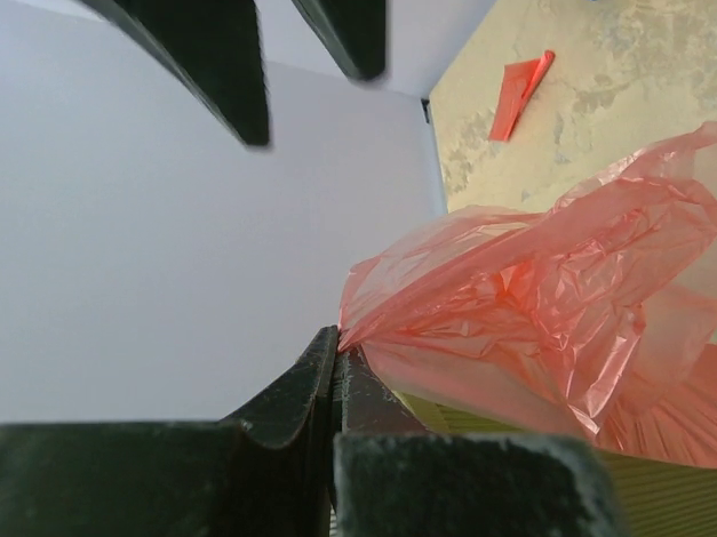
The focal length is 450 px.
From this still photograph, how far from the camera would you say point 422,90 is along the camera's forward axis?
0.915m

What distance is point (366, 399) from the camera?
9.1cm

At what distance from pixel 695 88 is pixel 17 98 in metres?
0.835

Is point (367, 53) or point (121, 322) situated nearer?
point (367, 53)

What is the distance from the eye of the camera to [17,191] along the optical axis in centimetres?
59.0

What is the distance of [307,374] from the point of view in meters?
0.106

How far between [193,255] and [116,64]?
0.349 meters

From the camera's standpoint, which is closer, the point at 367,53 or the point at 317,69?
the point at 367,53

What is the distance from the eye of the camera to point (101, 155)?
648 millimetres

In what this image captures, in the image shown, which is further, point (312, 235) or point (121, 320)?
point (312, 235)

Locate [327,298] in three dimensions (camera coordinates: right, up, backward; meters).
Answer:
(-0.048, -0.047, -0.691)

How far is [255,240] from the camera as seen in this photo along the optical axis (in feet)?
2.245

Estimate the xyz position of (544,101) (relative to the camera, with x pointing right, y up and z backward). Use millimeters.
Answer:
(248, 223, -587)

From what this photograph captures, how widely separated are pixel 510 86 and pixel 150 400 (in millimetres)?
625

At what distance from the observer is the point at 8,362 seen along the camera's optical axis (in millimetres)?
517

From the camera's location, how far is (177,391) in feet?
1.863

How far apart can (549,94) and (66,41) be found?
72.7cm
